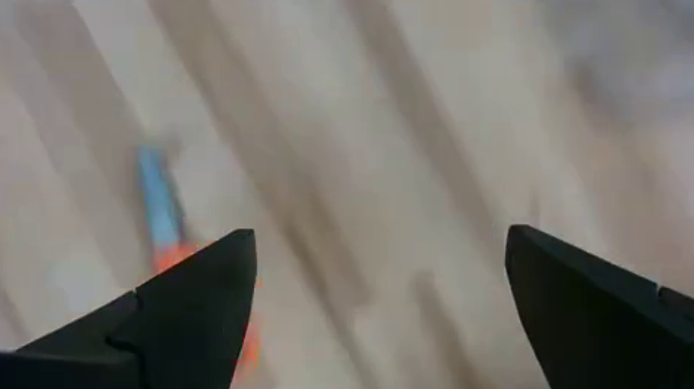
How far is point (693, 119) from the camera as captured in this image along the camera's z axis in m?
0.25

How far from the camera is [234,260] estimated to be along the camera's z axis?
0.293ft

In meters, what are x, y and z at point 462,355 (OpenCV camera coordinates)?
(0.060, 0.083, 0.253)

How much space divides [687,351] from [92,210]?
0.813 feet

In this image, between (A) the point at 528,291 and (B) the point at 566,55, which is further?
(B) the point at 566,55

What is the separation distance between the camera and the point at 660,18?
0.24m

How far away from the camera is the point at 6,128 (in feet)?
0.77

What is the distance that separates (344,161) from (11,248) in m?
0.17

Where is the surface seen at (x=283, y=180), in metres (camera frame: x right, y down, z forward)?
(-0.032, -0.007, 0.243)

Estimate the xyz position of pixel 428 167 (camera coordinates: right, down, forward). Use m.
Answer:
(0.041, -0.014, 0.246)

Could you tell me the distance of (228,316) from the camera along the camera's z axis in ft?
0.29

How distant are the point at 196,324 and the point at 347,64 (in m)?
0.19

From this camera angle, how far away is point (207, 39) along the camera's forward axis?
0.24m

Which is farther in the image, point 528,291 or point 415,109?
point 415,109

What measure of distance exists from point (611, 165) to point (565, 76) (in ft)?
0.17

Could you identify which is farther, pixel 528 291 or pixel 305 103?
pixel 305 103

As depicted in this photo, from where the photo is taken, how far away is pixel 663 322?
0.209 feet

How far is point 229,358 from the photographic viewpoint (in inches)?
3.57

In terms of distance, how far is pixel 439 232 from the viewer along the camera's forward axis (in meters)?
0.25

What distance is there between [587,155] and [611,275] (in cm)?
19.1

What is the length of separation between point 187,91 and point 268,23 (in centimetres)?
5.2
